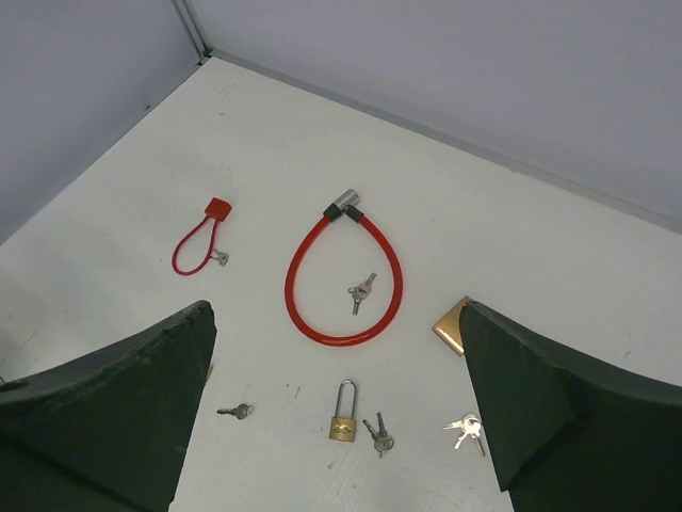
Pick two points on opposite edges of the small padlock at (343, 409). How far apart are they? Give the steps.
Actual size ≈ 7.3 cm
Endpoints: (342, 441), (344, 380)
Size in the image = √((344 − 342)² + (441 − 380)²) = 61 px
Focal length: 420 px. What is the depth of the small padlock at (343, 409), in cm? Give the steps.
Depth = focal length × actual size ÷ size in the image = 420 × 7.3 ÷ 61 = 50.3 cm
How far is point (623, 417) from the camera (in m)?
0.064
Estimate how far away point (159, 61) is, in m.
0.903
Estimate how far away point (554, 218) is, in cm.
61.0
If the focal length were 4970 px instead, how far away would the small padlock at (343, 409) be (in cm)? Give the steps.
Depth = focal length × actual size ÷ size in the image = 4970 × 7.3 ÷ 61 = 594.8 cm
